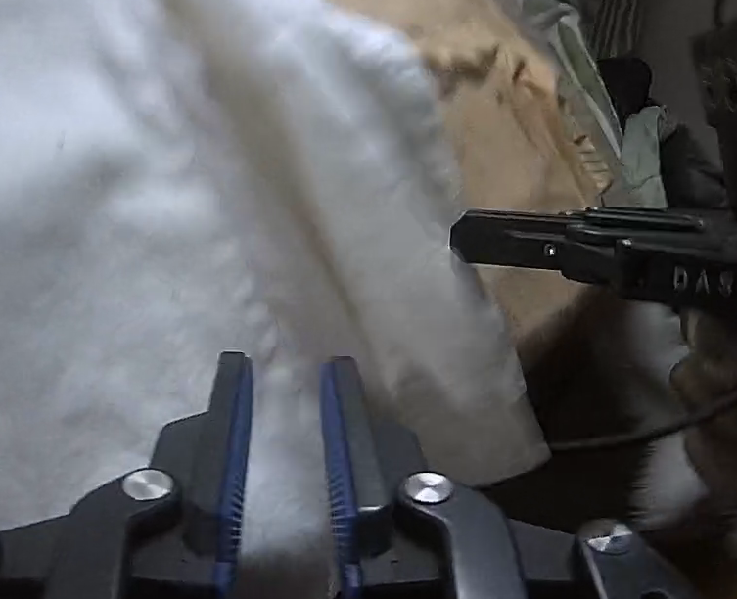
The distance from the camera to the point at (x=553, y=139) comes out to 45.1 cm.
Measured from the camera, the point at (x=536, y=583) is 7.6 cm away.
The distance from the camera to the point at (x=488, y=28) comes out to 47.0 cm.
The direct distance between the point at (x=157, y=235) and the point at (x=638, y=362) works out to 73.0 cm.
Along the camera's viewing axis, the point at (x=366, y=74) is 20.6 cm out.
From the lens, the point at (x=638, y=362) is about 73.4 cm away.
